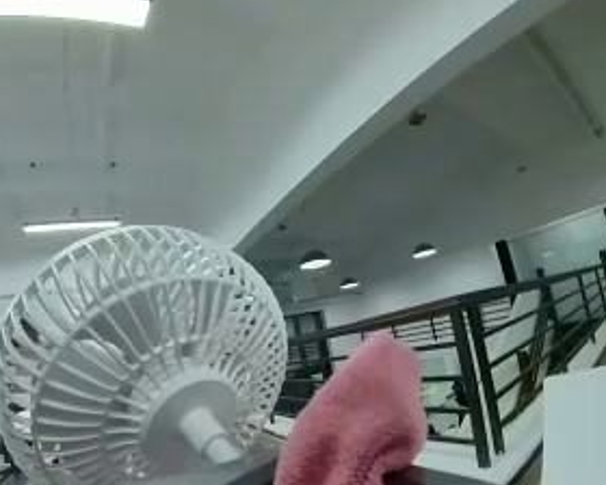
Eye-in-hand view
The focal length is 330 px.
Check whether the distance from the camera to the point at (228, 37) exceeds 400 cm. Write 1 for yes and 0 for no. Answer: 0
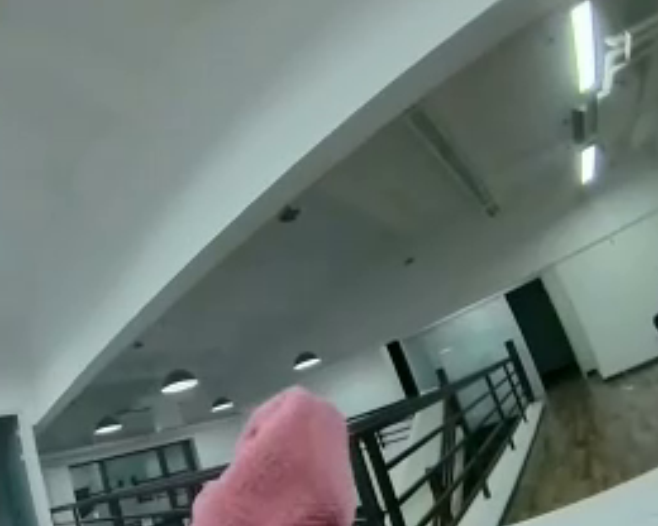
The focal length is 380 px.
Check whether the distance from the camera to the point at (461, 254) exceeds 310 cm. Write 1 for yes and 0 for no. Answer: 1
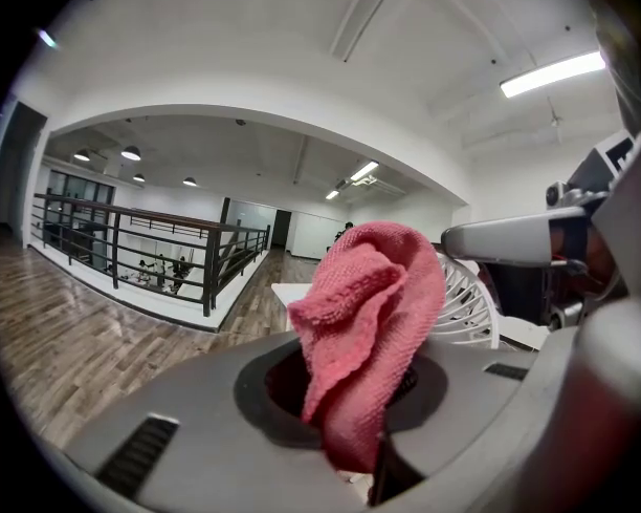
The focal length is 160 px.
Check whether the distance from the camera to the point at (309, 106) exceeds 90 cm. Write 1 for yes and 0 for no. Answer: 1
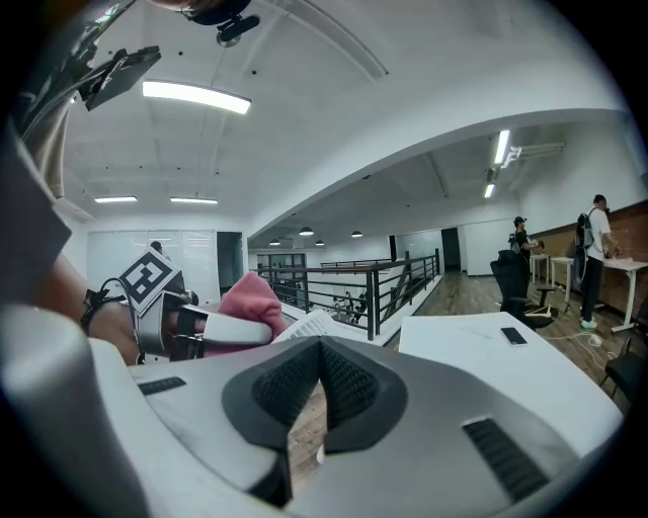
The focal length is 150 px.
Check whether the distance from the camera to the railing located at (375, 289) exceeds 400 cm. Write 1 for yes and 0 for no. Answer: 0
